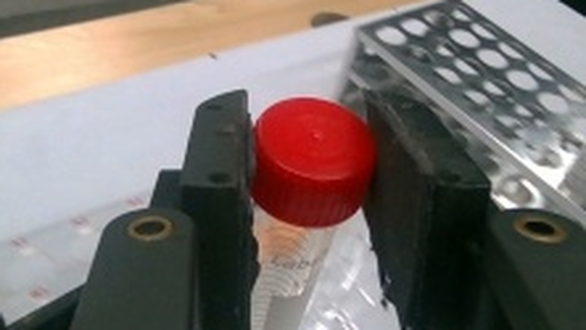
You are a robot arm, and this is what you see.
The z-distance from the camera to the point at (410, 312) is 3.4 inches.
The straight-line distance between the red cap at (315, 162) and the point at (500, 241) is 1.3 inches.
The depth of the point at (9, 231) is 11.6 inches.
In camera coordinates, the point at (331, 27) has a depth of 19.5 inches.
The range from the camera to the red cap at (315, 162) is 3.8 inches.
The depth of the point at (133, 48) is 17.9 inches.
